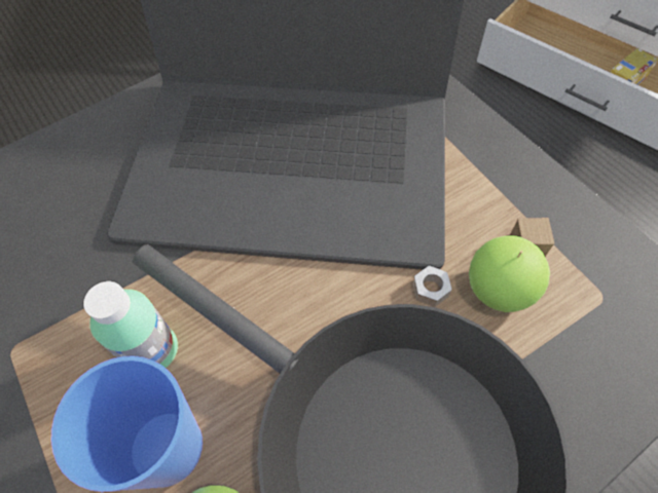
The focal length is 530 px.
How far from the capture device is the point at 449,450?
448 millimetres

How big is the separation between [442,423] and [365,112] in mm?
363

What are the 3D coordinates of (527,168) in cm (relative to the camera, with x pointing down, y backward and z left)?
(-8.8, -60.1, -22.6)

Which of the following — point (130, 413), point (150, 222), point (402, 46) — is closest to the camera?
point (130, 413)

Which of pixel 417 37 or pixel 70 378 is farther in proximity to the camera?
pixel 417 37

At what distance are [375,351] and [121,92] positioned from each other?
465mm

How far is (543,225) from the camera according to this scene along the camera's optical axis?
52.7 cm

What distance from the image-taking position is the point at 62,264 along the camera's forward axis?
0.55m

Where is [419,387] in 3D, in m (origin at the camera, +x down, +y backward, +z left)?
(0.127, -0.475, -0.082)

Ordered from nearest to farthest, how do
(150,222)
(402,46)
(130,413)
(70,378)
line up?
(130,413)
(70,378)
(150,222)
(402,46)

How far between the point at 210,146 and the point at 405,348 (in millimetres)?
319

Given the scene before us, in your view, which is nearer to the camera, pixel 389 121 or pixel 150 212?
pixel 150 212

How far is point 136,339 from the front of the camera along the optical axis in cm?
42.5

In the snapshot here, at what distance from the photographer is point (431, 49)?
597 mm

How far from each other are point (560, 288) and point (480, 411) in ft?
0.51

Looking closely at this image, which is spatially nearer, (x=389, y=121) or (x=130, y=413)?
(x=130, y=413)

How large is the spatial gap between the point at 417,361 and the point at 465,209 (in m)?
0.18

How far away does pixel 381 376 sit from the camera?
481 mm

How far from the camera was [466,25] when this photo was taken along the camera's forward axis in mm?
1677

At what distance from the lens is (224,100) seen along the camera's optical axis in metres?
0.65

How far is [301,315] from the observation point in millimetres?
517

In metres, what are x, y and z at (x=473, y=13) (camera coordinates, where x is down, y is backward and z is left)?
(-0.750, -1.704, -0.465)

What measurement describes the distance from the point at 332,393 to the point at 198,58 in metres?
0.43
